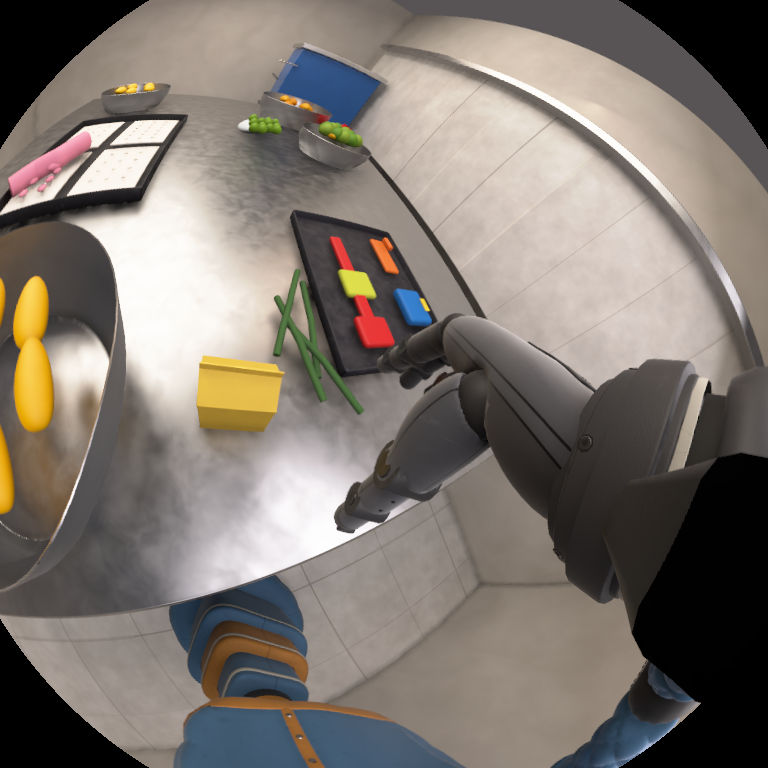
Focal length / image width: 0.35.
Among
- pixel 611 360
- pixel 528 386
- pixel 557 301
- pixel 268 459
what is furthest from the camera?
pixel 557 301

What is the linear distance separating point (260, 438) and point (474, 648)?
1.531 m

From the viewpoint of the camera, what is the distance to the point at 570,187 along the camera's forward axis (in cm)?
75.6

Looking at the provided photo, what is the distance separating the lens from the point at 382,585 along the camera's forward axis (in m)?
1.196

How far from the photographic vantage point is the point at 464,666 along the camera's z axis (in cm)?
76.8

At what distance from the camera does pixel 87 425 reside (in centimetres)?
24.8

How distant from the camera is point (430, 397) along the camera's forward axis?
0.305ft

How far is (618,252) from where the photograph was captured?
0.691 meters

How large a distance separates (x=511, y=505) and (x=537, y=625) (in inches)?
29.40

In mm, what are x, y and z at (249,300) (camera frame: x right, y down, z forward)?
(-304, -189, 543)

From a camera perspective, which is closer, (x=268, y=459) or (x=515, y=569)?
(x=268, y=459)

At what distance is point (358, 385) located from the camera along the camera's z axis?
621 millimetres

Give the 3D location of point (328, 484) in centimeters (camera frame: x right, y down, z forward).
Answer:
(-10.4, 18.9, 48.0)

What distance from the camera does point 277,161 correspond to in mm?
876

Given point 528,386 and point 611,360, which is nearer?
point 528,386

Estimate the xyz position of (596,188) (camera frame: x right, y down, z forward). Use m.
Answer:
(0.888, -0.817, 0.670)

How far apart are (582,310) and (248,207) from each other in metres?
1.279

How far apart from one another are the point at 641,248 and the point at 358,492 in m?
1.252

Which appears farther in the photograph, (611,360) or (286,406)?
(611,360)

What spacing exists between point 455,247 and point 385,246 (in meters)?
0.572

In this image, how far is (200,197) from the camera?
56.3 centimetres

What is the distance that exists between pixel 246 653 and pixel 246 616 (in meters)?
0.148

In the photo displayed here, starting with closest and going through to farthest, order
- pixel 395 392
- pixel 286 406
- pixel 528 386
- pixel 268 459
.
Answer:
pixel 528 386 < pixel 268 459 < pixel 286 406 < pixel 395 392
